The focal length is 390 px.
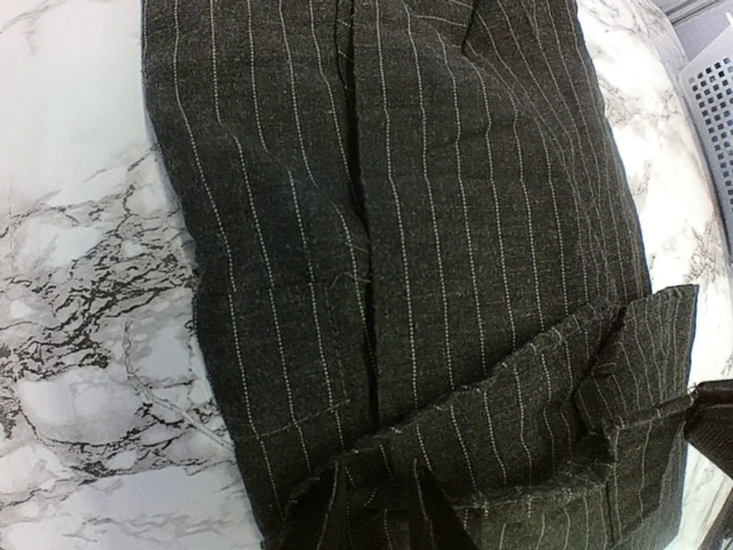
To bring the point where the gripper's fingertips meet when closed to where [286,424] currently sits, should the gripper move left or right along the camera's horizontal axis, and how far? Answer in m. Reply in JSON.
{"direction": "left", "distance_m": 0.024}

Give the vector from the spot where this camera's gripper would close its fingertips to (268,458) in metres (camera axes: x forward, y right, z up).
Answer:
(0.004, -0.030, 0.004)

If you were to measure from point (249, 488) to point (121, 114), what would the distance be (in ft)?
0.403

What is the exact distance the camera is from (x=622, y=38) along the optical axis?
0.860 feet

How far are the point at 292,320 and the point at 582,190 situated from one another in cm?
14.8

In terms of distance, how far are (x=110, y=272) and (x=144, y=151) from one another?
3.8cm

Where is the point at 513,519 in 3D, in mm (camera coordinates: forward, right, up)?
(101, 44, -75)

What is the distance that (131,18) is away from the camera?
10.0 cm

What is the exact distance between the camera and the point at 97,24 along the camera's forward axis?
0.094 m

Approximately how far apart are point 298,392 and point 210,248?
0.145 ft

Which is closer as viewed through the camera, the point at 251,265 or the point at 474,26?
the point at 251,265

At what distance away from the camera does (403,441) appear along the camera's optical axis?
0.101 meters

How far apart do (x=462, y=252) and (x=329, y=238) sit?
42 millimetres

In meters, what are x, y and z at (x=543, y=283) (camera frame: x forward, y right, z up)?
(0.122, 0.057, 0.000)

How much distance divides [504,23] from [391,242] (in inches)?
5.15

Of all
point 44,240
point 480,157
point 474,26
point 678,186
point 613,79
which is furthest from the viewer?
point 678,186

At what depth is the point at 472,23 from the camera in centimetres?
15.1

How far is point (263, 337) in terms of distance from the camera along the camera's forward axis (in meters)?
0.096

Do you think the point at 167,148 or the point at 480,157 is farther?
the point at 480,157

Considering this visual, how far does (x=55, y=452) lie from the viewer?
0.080 meters

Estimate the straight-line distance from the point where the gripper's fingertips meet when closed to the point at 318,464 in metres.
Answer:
0.020

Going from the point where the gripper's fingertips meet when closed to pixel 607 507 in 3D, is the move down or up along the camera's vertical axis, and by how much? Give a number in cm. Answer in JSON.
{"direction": "down", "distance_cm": 3.3}

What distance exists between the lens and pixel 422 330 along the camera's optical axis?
10.8cm

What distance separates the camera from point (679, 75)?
0.312 metres

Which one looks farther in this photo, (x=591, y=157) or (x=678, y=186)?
(x=678, y=186)

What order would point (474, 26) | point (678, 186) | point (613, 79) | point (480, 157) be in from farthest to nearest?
point (678, 186) → point (613, 79) → point (474, 26) → point (480, 157)

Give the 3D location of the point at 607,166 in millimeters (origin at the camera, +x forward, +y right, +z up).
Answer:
(176, 126, 62)
